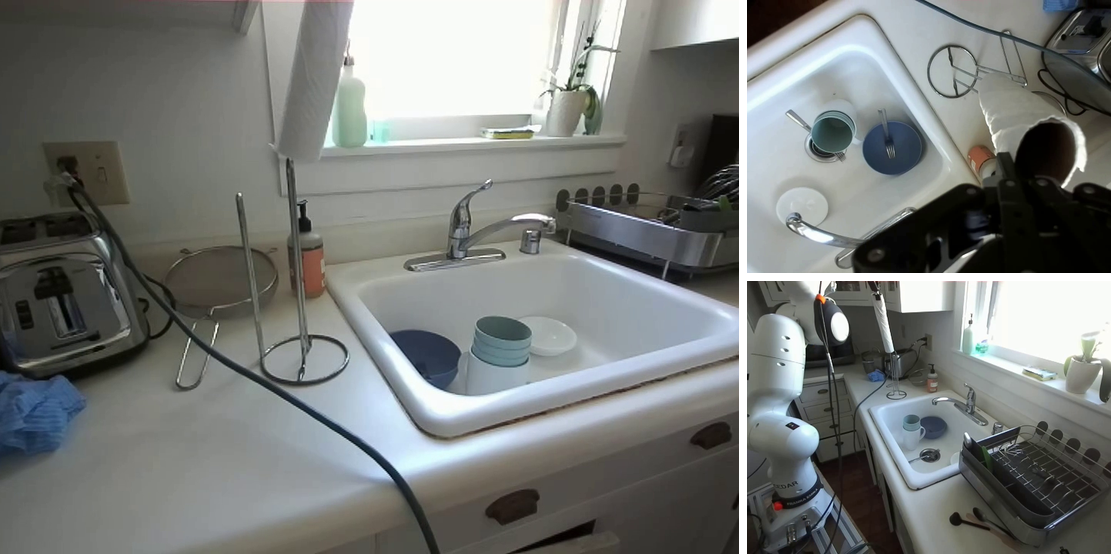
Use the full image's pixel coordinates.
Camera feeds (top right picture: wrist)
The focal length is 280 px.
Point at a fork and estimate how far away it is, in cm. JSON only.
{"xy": [887, 134], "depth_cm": 82.8}
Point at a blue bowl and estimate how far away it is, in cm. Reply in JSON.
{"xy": [908, 149], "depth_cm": 85.4}
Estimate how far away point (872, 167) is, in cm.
82.1
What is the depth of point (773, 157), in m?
0.800
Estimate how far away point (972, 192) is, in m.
0.118
